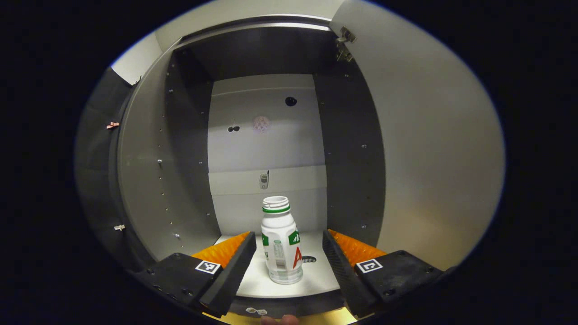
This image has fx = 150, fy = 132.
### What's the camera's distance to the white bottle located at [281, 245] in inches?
6.5

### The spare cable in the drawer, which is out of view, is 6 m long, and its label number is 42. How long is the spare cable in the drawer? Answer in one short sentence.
The spare cable is 6 m long.

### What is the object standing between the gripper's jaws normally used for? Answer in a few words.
Holding a drink or other liquid

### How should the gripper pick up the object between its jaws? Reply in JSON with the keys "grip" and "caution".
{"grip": "close both jaws gently around the sides of the body", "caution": "keep it upright and avoid squeezing hard, as the walls may dent"}

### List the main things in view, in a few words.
White bottle, two gripper jaws, open cabinet, door

